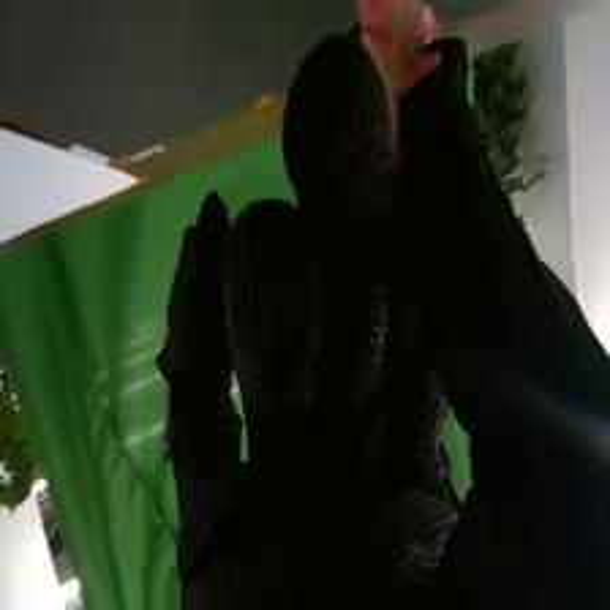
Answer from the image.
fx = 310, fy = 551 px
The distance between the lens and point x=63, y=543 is 47.5 inches.
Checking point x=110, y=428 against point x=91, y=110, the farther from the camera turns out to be point x=110, y=428.
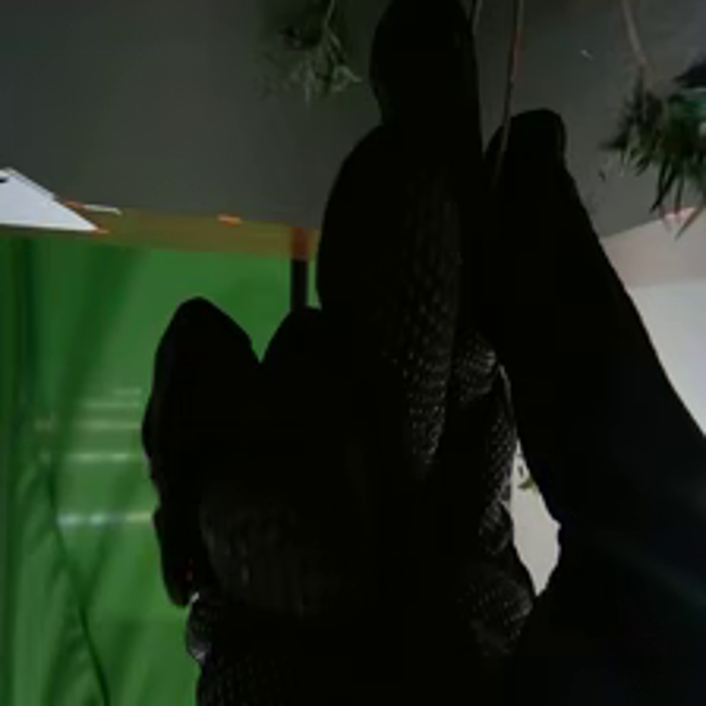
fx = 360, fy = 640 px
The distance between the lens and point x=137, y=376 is 47.1 inches.
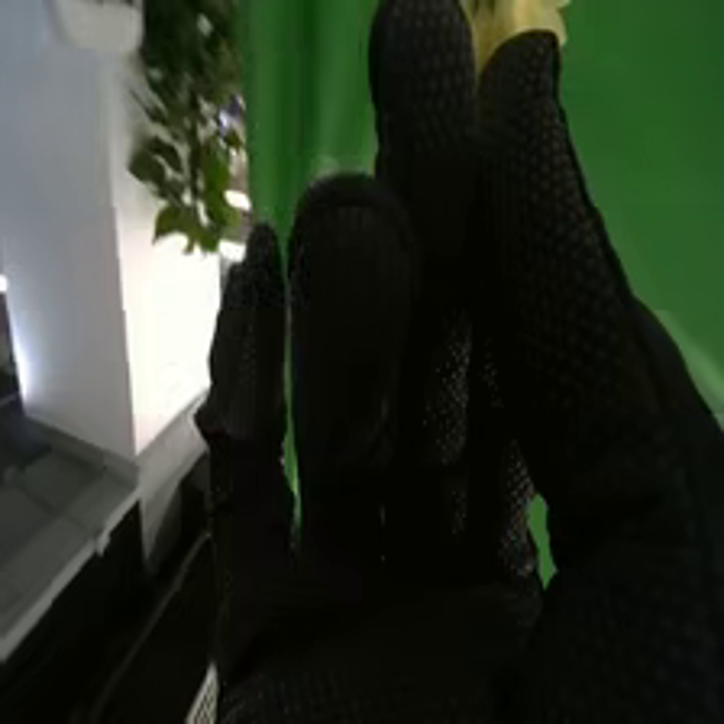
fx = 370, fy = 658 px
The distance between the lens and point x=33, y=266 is 96.6 inches.
